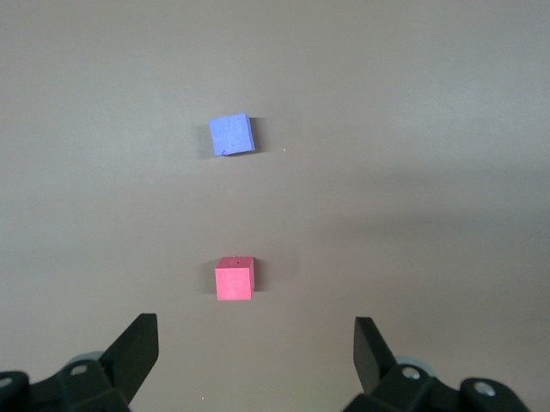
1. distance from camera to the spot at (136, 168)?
60.5cm
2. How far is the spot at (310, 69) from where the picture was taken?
56.6cm
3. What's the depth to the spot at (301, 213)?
61.0cm
